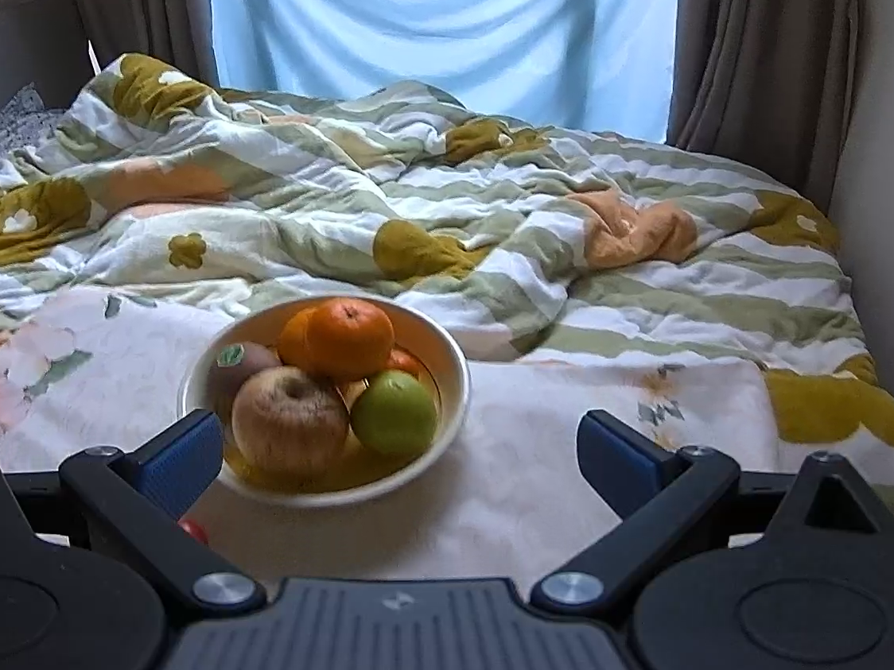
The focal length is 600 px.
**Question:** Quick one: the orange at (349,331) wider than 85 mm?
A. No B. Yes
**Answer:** A

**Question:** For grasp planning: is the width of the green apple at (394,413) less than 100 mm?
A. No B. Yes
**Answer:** B

